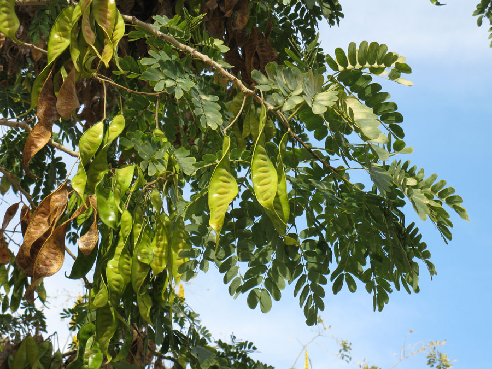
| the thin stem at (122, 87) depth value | 76.7 cm |
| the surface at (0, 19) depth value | 75.9 cm |
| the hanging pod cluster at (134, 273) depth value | 67.5 cm |
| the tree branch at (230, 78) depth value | 70.8 cm |
